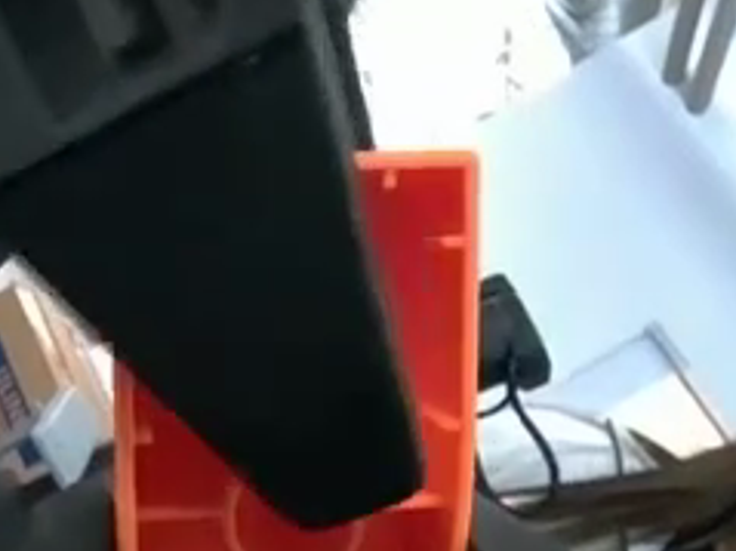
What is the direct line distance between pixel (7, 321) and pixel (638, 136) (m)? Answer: 2.18m.
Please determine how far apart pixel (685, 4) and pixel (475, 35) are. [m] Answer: 0.81m.
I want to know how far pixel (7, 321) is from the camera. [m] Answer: 3.37m.
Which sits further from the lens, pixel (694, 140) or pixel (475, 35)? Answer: Pixel (475, 35).
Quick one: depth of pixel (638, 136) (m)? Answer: 3.40m.
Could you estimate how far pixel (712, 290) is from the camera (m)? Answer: 3.19m.
